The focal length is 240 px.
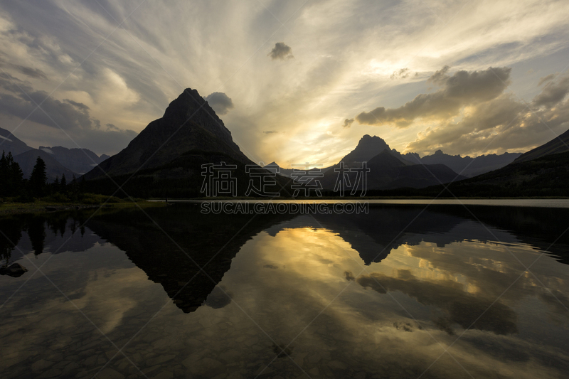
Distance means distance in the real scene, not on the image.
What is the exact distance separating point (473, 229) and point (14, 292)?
46105 mm

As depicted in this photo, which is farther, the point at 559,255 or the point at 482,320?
the point at 559,255

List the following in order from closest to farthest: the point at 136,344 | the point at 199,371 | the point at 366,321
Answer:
1. the point at 199,371
2. the point at 136,344
3. the point at 366,321

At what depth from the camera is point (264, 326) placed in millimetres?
9383

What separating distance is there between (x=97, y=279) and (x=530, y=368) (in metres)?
19.6

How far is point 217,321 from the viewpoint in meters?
9.64

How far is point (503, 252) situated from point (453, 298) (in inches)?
553

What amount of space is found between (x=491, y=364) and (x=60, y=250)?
29.6 metres

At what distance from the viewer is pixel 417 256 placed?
19359 mm

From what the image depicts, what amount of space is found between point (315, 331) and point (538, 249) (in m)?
24.9

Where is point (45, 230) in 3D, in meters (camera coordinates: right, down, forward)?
(-32.76, 5.57, 33.12)

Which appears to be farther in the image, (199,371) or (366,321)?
(366,321)

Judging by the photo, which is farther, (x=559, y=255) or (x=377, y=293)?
(x=559, y=255)

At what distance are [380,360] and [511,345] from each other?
468 cm

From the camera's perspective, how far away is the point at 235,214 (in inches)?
2324

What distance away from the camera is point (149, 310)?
1057 centimetres

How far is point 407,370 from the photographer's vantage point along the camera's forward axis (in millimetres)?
6902

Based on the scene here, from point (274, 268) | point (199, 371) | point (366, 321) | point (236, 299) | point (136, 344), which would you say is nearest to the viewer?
point (199, 371)

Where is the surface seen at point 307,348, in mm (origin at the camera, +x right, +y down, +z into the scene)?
(761, 5244, 7941)

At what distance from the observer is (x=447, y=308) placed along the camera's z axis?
35.2 feet

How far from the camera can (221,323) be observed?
949cm

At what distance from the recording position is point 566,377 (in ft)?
21.7

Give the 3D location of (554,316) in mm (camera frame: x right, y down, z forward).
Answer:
(11291, 5296, 10094)
